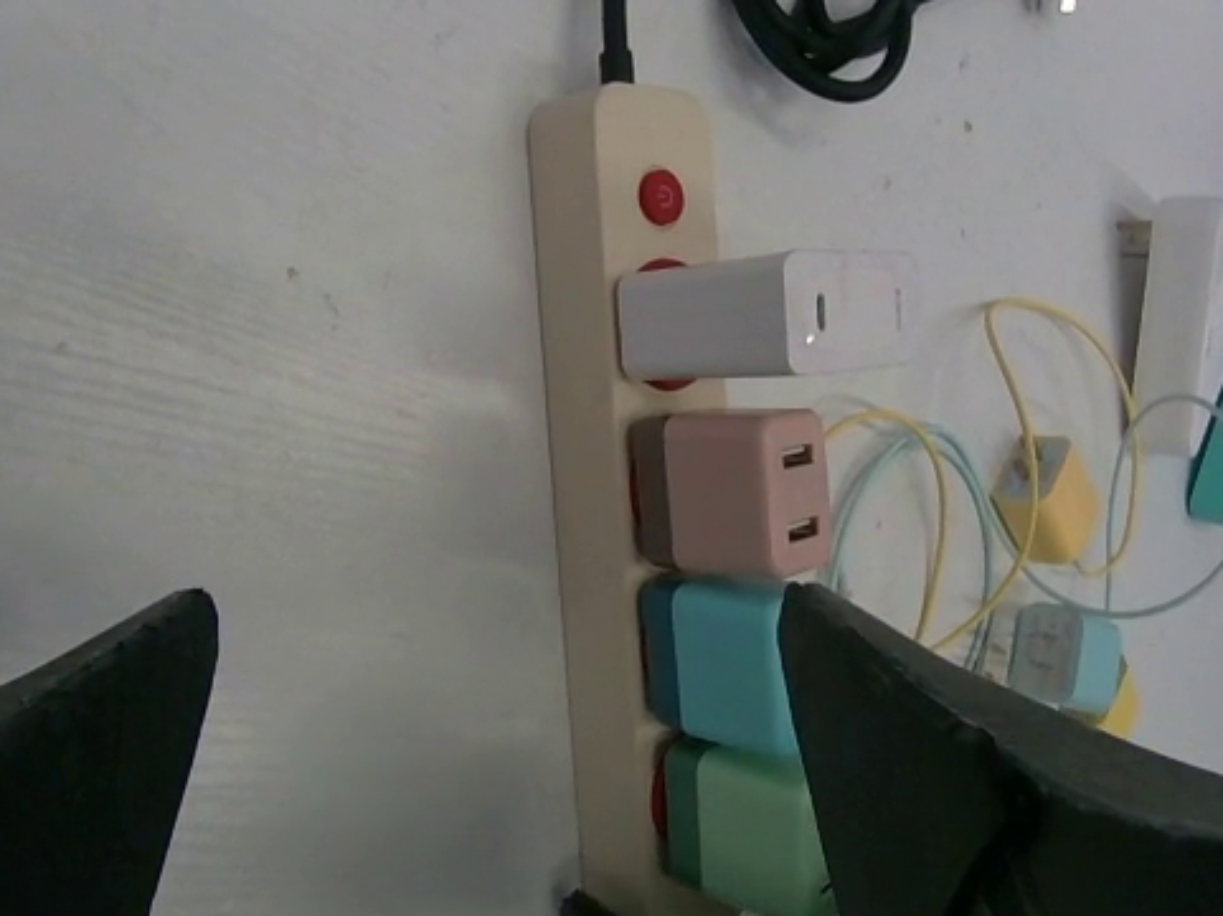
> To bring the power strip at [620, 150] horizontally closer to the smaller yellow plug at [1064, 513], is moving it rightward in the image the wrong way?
no
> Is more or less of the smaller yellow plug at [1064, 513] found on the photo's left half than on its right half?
less
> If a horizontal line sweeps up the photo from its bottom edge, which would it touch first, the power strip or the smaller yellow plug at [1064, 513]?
the smaller yellow plug
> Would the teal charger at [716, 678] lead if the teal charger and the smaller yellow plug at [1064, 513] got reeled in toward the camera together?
yes
